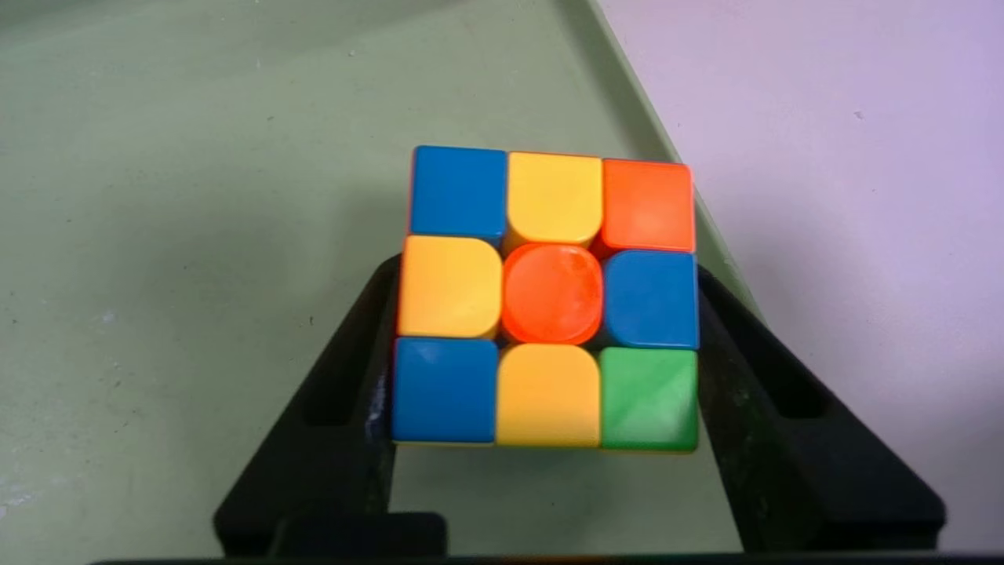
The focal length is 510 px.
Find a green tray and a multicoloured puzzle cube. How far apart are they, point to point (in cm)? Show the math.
Green tray: at (158, 236), depth ≈ 14.4 cm
Multicoloured puzzle cube: at (549, 298), depth ≈ 9.9 cm
Difference across the image ≈ 11.0 cm
Depth difference = 14.4 − 9.9 = 4.5 cm
Distance = √(difference across the image² + depth difference²) = √(11.0² + 4.5²) = 11.9 cm
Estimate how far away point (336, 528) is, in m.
0.065
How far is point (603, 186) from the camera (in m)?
0.107
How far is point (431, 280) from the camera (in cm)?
9.8
